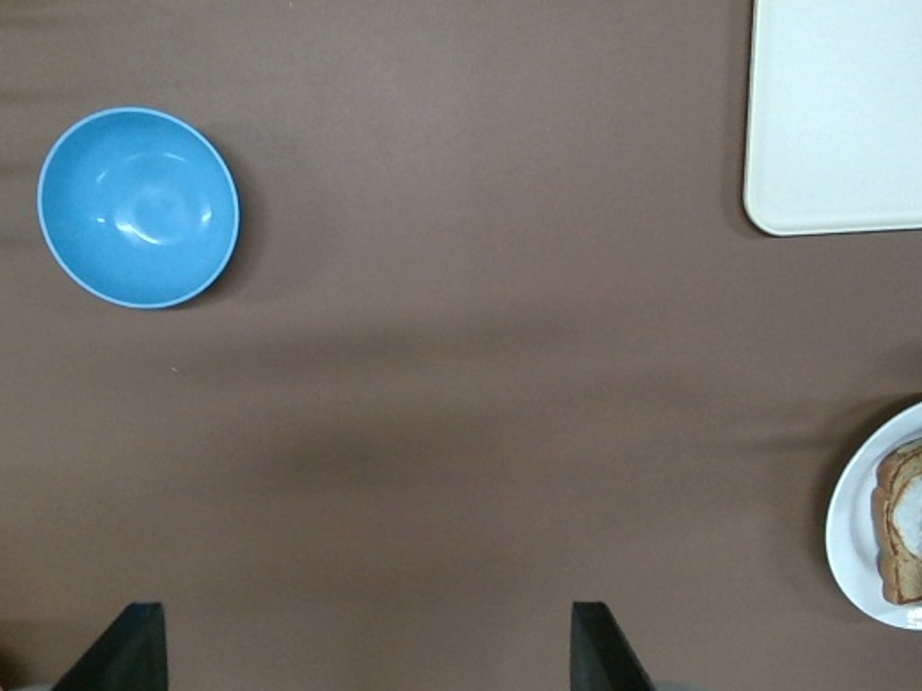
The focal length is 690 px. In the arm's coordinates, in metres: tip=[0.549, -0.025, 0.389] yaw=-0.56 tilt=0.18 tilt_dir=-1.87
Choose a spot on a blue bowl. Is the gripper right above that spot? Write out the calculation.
Blue bowl: at (141, 210)
Where the gripper would land: (377, 309)
Gap right in the image ≈ -0.171 m
Gap up in the image ≈ 0.082 m
Image right, in the arm's axes = (cos(yaw), sin(yaw)) = (cos(-0.56), sin(-0.56)) = (0.847, -0.531)
Image up, in the arm's axes = (-sin(yaw), cos(yaw)) = (0.531, 0.847)
Move = gap right × image right + gap up × image up = -0.171 × (0.847, -0.531) + 0.082 × (0.531, 0.847) = (-0.101, 0.160) m
Goal = tip + move = (0.549, -0.025) + (-0.101, 0.160) = (0.448, 0.135) m
Length of the move = √((-0.101)² + 0.160²) = 0.189 m
Lined up (within 0.02 m)? 0.189 ≥ 0.02, so no
